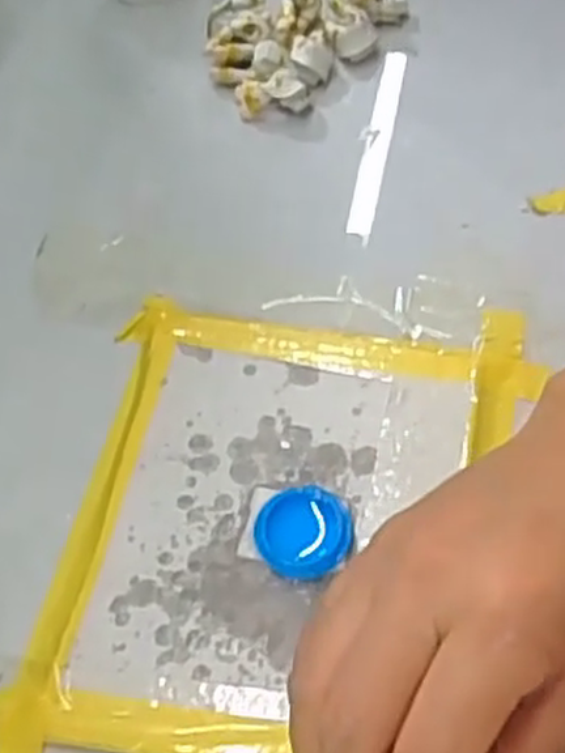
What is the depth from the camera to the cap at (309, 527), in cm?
30.2
